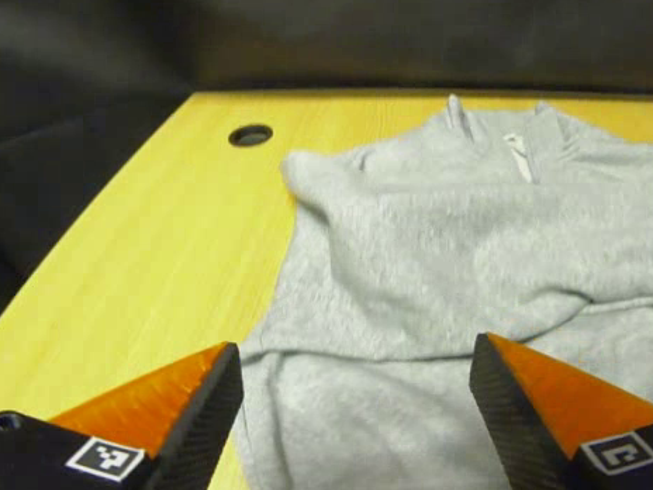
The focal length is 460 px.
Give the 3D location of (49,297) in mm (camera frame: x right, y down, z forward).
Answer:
(-233, 63, 333)

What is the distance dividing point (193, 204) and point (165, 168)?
0.093 m

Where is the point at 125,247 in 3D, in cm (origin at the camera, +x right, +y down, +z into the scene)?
(-17.9, 0.9, 37.8)

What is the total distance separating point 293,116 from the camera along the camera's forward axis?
0.535 metres

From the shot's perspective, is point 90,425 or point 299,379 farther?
point 299,379

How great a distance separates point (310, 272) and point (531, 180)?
22.1 centimetres

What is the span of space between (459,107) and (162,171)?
0.339m

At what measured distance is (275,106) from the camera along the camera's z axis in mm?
558

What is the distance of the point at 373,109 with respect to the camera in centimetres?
52.8

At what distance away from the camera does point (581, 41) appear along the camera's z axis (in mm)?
446

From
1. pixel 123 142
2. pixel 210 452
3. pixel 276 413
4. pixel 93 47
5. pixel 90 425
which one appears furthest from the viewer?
pixel 123 142

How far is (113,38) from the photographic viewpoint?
1.643 ft

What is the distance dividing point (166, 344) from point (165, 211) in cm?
16.8

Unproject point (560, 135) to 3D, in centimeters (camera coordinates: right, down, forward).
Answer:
(23.4, -11.4, 39.3)

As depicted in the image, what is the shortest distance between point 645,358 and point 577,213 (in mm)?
138

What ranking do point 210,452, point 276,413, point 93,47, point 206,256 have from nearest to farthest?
point 210,452 → point 276,413 → point 206,256 → point 93,47

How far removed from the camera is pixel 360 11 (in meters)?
0.470

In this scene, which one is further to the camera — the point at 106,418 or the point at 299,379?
the point at 299,379

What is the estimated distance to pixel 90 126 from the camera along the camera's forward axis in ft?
1.909

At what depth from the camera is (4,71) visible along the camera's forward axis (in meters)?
0.477

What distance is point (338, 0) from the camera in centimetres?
45.9

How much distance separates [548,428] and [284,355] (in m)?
0.200

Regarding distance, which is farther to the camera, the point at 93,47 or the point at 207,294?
the point at 93,47
